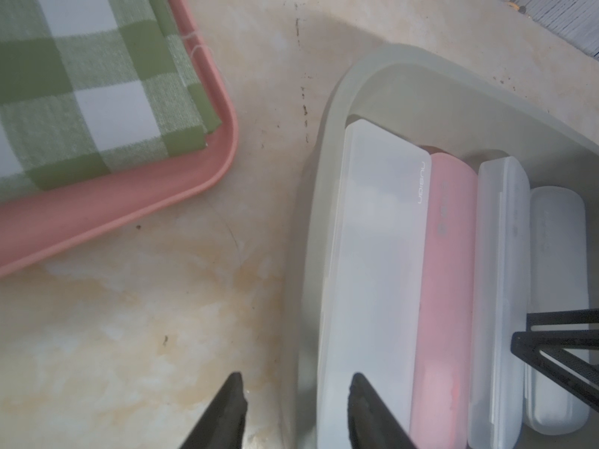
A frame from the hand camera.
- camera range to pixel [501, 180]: 7.9 inches.
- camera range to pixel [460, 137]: 7.2 inches.
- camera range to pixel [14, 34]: 3.6 inches.
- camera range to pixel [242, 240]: 5.7 inches.
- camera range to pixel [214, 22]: 5.8 inches.
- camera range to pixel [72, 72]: 3.8 inches.
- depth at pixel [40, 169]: 3.6 inches.
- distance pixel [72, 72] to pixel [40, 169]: 1.5 inches.
